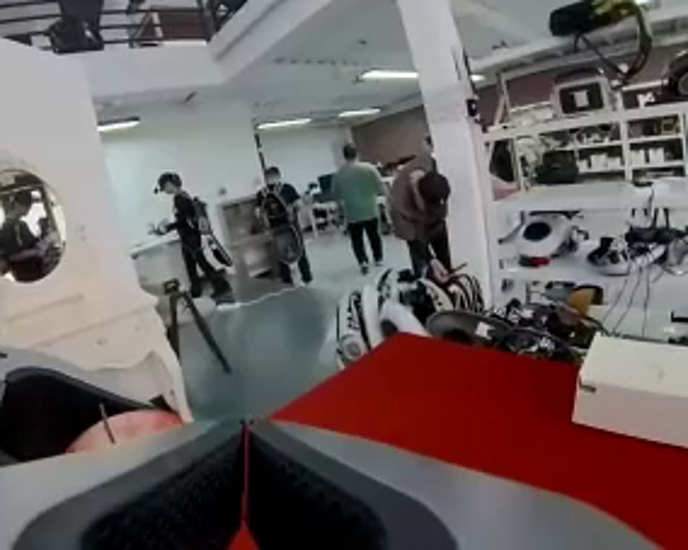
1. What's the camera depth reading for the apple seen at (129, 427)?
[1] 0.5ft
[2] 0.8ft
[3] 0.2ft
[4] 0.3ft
1
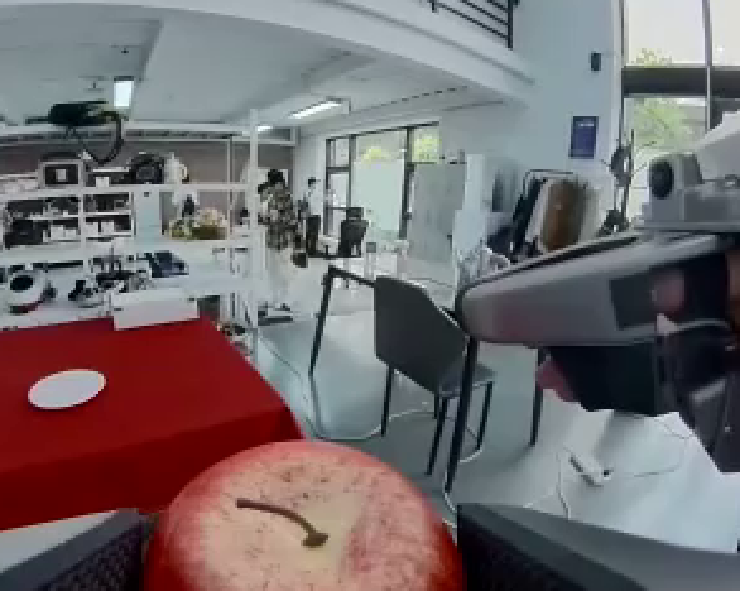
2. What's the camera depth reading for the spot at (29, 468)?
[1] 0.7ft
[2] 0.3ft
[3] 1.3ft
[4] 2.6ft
3
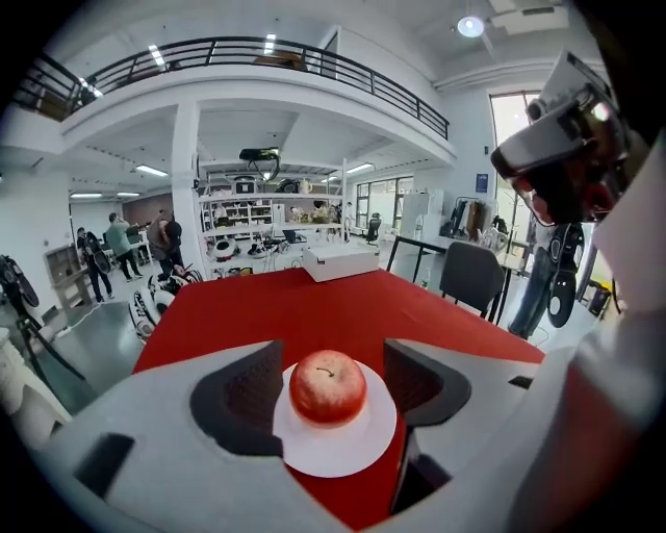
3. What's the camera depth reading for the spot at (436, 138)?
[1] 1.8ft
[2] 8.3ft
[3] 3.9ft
2
